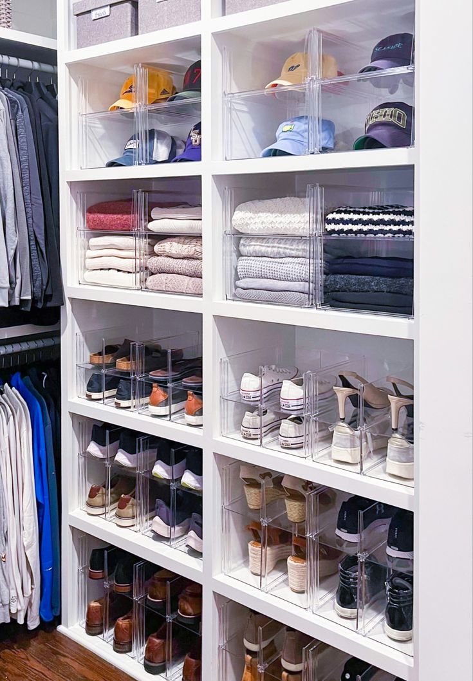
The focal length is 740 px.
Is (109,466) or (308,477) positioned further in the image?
(109,466)

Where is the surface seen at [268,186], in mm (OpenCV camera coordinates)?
(94, -446, 2141)

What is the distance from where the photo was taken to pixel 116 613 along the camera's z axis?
96.5 inches

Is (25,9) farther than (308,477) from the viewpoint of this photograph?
Yes

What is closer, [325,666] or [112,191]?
[325,666]

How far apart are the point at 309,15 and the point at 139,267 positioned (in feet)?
2.93

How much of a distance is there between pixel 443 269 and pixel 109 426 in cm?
138

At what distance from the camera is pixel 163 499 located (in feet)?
7.64

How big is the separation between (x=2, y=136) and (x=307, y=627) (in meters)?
1.64

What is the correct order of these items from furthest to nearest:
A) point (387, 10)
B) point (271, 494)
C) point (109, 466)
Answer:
point (109, 466) → point (271, 494) → point (387, 10)

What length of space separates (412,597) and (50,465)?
51.7 inches

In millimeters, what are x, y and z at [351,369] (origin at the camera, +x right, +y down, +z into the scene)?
(317, 79, 2039)

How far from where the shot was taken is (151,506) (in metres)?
2.41

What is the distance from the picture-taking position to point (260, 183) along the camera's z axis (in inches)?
82.7

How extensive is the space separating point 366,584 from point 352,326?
65 cm

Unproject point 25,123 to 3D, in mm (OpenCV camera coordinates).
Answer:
(-653, -670, 2277)

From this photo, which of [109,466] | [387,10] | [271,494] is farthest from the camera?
[109,466]

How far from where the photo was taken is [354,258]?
1.81m

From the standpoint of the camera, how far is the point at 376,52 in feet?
5.73

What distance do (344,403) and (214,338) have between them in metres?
0.41

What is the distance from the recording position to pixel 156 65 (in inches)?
89.8

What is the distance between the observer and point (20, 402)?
2428mm

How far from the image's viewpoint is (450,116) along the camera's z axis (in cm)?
145
